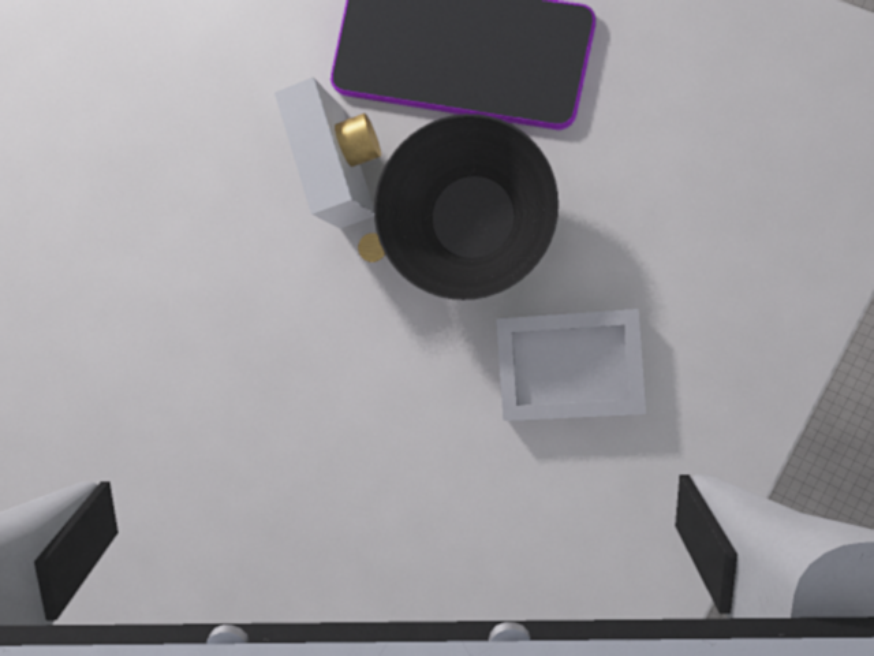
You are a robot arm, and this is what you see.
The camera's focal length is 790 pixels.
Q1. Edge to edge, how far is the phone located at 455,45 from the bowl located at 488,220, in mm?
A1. Around 29 millimetres.

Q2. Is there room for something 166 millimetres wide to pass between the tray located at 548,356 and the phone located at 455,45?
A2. Nope.

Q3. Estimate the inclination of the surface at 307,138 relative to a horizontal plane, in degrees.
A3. Around 0 degrees.

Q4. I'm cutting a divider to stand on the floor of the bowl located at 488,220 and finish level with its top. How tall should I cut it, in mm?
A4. Around 35 millimetres.

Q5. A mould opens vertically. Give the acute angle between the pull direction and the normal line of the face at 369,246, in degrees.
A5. Around 0 degrees.

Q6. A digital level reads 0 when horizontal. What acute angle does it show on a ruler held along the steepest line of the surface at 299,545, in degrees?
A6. Around 0 degrees.

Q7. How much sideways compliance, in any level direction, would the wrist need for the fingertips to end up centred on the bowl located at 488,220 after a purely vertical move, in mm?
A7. Around 113 millimetres.

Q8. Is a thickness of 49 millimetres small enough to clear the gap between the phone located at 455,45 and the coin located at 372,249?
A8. Yep.

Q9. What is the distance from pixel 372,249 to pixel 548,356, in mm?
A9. Around 129 millimetres.

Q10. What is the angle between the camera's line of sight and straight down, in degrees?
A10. Around 11 degrees.

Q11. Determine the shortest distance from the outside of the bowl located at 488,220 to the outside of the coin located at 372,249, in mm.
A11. Around 28 millimetres.

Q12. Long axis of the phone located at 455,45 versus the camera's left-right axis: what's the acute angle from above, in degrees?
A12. Around 12 degrees.

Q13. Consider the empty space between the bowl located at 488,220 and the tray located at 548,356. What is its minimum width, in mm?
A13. Around 24 millimetres.

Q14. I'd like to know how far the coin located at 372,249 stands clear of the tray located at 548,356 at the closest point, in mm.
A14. Around 83 millimetres.

